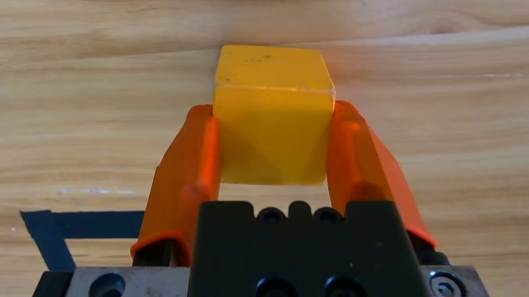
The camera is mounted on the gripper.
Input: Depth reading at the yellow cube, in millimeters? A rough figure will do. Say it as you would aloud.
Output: One hundred twenty-eight millimetres
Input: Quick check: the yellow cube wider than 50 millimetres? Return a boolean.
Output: False
